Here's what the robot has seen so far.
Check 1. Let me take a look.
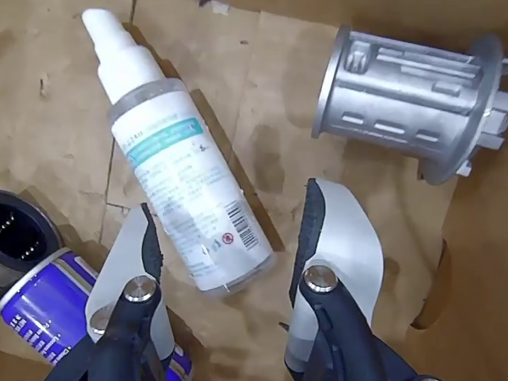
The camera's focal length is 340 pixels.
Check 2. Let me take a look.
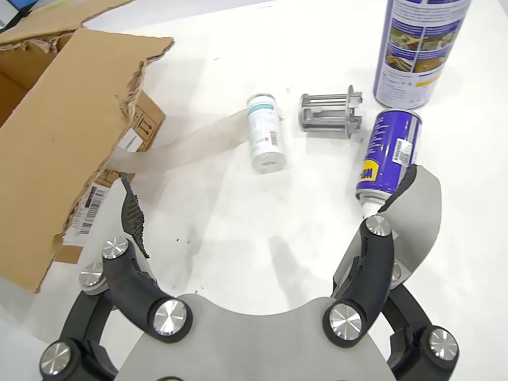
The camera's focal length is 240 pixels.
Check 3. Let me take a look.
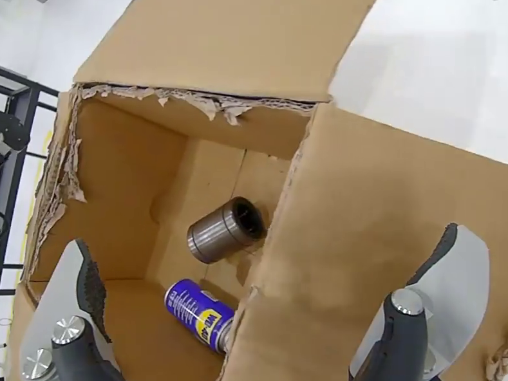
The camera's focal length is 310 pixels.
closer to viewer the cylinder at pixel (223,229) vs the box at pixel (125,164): cylinder
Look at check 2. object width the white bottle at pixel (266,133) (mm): 40
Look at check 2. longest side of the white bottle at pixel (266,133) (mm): 100
